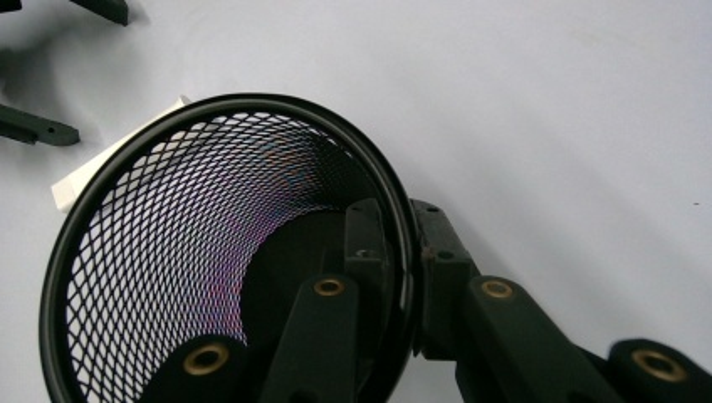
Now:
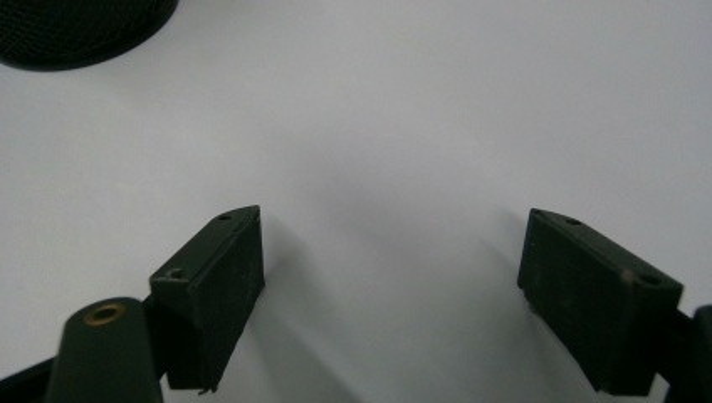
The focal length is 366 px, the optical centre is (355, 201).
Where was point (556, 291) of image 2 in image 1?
on the gripper
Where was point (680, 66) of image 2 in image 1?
out of view
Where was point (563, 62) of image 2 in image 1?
out of view
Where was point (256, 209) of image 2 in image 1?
on the gripper
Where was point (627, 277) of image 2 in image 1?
on the gripper
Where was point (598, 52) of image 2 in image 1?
out of view
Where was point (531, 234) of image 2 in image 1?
on the gripper
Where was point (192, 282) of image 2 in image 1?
on the gripper
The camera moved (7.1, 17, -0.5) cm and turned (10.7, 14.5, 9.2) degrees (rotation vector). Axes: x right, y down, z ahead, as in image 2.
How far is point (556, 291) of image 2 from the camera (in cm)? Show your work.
Match in image 1: it moves with the camera, so can't triangulate
Estimated depth ≈ 7.6 cm
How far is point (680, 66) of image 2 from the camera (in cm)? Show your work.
Match in image 1: out of view, so can't triangulate
Estimated depth ≈ 14.4 cm
